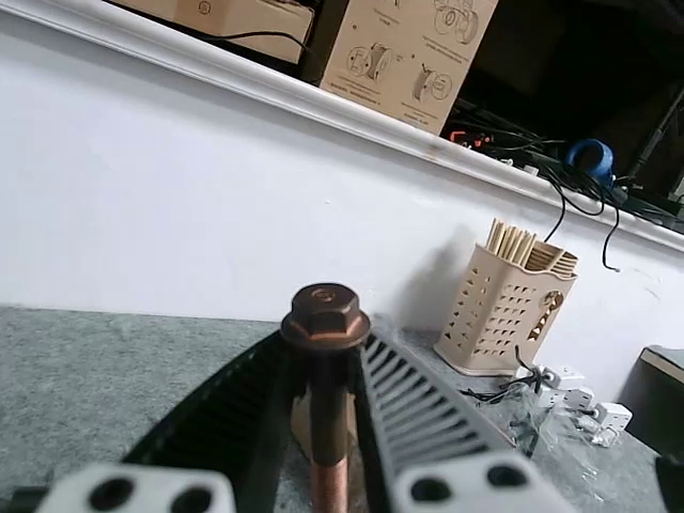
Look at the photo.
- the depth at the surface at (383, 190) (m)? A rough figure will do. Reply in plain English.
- From the lens, the surface at (383, 190) is about 0.61 m away.
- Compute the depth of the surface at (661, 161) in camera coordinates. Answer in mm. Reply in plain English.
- The surface at (661, 161) has a depth from the camera of 1293 mm.
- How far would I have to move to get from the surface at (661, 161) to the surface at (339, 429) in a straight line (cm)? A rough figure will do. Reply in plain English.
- In the real scene, the surface at (661, 161) and the surface at (339, 429) are separated by 148 cm, point to point.
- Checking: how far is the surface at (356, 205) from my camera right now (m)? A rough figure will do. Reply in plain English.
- The depth of the surface at (356, 205) is 0.60 m.
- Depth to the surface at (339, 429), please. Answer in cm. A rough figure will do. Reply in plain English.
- The surface at (339, 429) lies at roughly 12 cm from the camera.
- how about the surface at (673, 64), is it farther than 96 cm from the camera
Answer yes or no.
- yes
